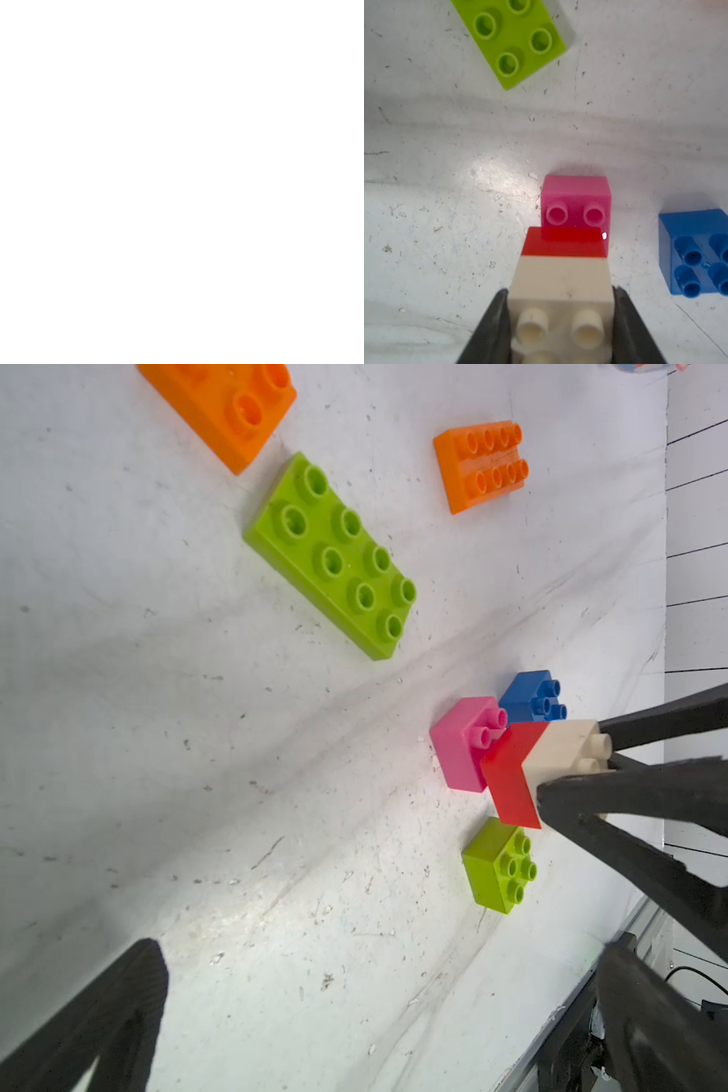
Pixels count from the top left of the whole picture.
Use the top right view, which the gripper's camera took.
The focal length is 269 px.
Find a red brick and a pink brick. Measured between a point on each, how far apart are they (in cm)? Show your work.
Red brick: pixel (564, 242), depth ≈ 10.6 cm
Pink brick: pixel (576, 199), depth ≈ 11.7 cm
Gap across the image ≈ 1.5 cm
Depth gap = 11.7 − 10.6 = 1.1 cm
Total distance = √(gap across the image² + depth gap²) = √(1.5² + 1.1²) = 1.9 cm
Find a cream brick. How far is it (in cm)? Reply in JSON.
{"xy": [562, 279], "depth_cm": 8.6}
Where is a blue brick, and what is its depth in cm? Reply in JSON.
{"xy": [701, 250], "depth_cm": 12.0}
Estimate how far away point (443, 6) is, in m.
0.117
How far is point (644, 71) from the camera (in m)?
0.121
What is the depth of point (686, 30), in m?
0.115
